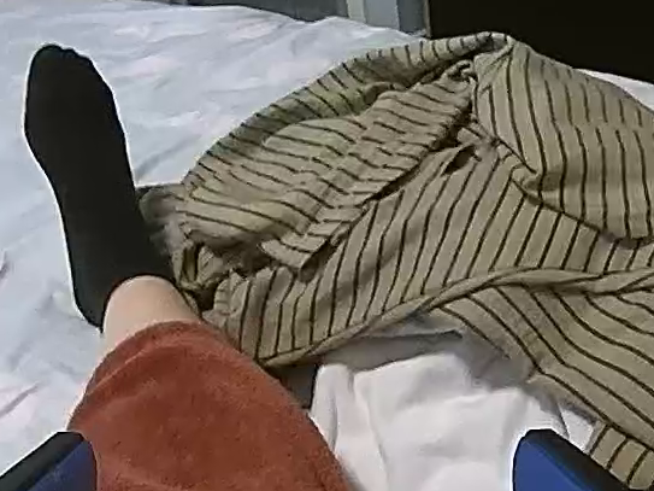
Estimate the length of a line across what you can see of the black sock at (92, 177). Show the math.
Real span ≈ 5.8 cm
Opposite edges: (53, 191), (129, 166)
Span in pixels = sqrt((129 - 53)^2 + (191 - 166)^2) = 80 px
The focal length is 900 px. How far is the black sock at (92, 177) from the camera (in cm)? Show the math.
Depth = focal length * real span / span in pixels = 900 * 5.8 / 80 = 65.2 cm
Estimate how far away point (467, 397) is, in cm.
46.4
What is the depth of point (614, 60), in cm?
181.4
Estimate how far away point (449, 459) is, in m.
0.448
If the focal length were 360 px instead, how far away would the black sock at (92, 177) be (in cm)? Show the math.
Depth = focal length * real span / span in pixels = 360 * 5.8 / 80 = 26.1 cm
